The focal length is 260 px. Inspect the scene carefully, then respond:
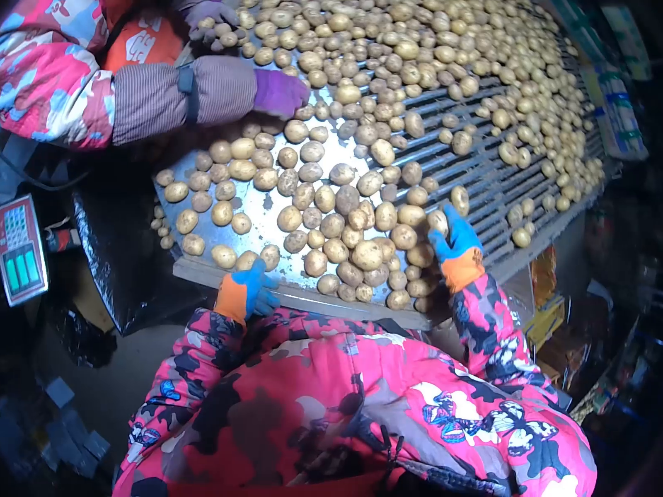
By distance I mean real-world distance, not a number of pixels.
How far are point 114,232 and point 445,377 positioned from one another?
0.860 meters

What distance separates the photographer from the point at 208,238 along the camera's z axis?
1.610 feet

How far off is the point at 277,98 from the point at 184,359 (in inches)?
16.81

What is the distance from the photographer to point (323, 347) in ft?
0.788

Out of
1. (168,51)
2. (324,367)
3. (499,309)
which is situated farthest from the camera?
(168,51)

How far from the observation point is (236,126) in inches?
17.17

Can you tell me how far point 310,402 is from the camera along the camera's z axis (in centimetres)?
17.6

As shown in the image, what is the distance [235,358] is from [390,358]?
9.66 inches

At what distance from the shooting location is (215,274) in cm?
46.9

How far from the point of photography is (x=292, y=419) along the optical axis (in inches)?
6.34

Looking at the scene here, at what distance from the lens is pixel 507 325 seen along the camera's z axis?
0.314 m

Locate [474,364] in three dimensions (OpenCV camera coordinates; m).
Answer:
(0.224, 0.183, 0.325)

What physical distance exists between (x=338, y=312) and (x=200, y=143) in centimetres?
44.9

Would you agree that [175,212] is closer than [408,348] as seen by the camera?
No

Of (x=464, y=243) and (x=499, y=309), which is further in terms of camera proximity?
(x=464, y=243)

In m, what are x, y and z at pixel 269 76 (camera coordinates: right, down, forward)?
(-0.099, -0.277, 0.336)

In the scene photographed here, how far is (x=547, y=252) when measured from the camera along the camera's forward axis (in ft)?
2.657

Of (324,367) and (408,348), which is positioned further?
(408,348)

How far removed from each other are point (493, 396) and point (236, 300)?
0.381 meters

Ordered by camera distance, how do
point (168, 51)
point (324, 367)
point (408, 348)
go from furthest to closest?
point (168, 51)
point (408, 348)
point (324, 367)

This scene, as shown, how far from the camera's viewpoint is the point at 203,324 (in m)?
0.347

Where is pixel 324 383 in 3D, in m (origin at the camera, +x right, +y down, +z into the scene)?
(-0.006, 0.115, 0.196)

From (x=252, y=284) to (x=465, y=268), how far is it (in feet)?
1.151
